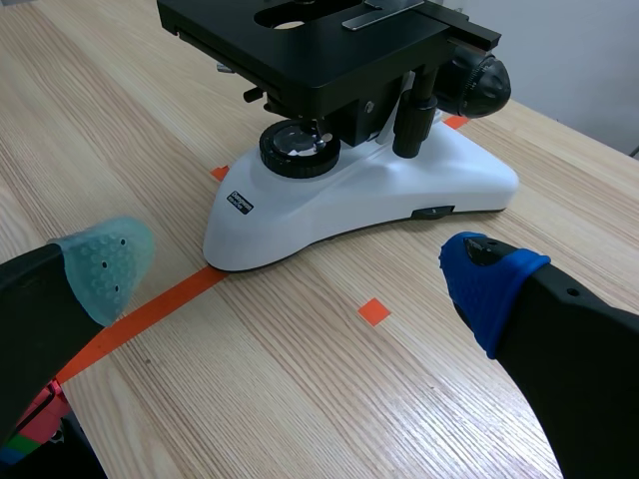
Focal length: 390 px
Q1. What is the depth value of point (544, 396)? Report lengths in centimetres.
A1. The depth is 8.2 centimetres.

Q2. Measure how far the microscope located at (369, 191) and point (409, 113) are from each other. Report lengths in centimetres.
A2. Just about 7.4 centimetres.

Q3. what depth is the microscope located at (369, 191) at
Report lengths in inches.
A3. Looks like 12.9 inches.

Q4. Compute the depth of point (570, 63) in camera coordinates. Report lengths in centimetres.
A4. Depth: 121.2 centimetres.

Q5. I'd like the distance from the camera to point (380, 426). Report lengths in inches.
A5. That's 10.4 inches.

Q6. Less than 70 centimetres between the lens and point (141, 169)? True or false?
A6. True

